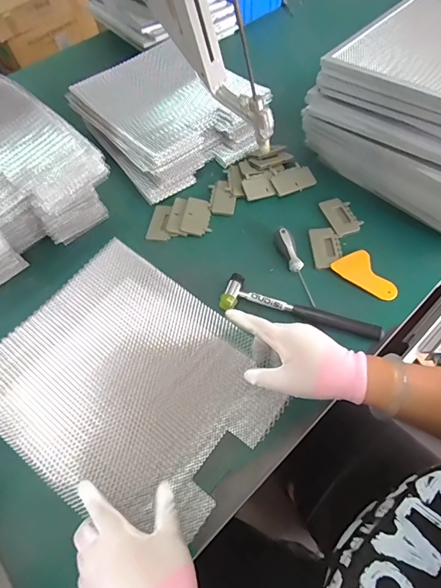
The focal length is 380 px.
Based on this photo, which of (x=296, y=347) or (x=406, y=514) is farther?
(x=296, y=347)

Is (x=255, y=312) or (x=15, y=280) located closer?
(x=255, y=312)

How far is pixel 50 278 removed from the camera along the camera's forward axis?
705mm

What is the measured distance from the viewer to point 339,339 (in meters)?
0.572

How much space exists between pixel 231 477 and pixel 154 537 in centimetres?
13.3

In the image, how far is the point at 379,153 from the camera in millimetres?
611

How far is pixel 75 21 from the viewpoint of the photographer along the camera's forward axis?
82.80 inches

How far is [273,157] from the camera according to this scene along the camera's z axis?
0.770 meters

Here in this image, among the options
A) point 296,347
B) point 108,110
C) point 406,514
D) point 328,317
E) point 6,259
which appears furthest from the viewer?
point 108,110

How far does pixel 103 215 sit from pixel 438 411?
0.620 metres

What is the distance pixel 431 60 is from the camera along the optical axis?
2.568 ft

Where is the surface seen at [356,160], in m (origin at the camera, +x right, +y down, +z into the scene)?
(0.237, -0.234, 0.668)

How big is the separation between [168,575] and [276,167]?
0.663 meters

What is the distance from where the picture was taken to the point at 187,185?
763mm

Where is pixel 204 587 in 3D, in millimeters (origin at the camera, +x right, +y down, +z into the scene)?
(-25, 476, 622)

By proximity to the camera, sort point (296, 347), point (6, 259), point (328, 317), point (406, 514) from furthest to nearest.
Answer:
point (6, 259), point (328, 317), point (296, 347), point (406, 514)

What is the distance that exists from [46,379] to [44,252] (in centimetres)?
30.2

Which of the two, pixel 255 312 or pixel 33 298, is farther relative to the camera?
pixel 33 298

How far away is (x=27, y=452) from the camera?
1.391 feet

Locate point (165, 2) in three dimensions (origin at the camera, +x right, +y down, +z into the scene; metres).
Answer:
(-0.043, -0.232, 0.304)

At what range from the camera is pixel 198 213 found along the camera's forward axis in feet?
2.335

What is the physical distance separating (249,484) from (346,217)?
18.52 inches

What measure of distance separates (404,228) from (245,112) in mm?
485
